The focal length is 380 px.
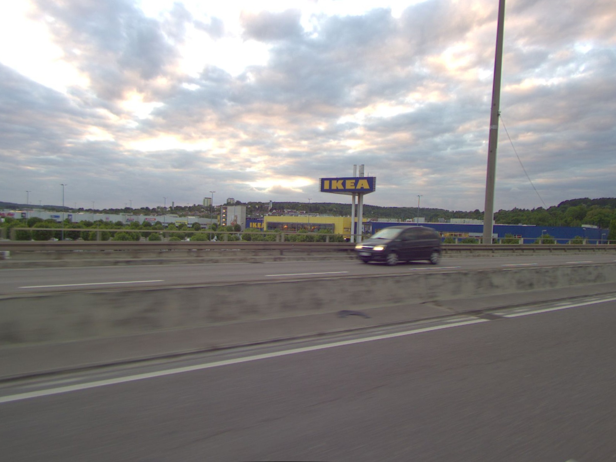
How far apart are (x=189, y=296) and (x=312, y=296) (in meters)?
2.08

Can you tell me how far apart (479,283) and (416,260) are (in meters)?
7.79

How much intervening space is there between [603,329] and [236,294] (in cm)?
600

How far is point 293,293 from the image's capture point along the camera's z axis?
6.19m

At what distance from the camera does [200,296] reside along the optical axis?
5350 mm

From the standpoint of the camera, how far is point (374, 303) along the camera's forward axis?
714 centimetres

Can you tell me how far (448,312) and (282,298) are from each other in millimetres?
3226

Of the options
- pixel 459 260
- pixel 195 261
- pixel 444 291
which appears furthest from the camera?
pixel 459 260

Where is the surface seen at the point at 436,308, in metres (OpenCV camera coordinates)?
(2.43, 1.42, 7.32)

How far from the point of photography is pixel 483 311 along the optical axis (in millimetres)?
7657

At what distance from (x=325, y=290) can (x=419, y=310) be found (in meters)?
1.85

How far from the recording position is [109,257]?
12978mm

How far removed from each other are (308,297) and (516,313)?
4.19 m

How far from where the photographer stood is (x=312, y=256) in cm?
1700

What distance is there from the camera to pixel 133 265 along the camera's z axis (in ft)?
41.8

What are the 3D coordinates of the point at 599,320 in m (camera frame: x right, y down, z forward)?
(5.30, 1.57, 7.20)

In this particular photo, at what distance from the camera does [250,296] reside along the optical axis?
19.0 feet

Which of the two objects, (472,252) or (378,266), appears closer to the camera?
(378,266)

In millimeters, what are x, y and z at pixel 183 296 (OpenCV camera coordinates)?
(-1739, 876, 5204)

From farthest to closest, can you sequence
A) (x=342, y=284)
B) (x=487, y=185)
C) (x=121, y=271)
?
(x=487, y=185) → (x=121, y=271) → (x=342, y=284)

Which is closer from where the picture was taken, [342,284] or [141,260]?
[342,284]

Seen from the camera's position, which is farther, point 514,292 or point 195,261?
point 195,261

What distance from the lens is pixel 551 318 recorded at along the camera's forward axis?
7202 millimetres
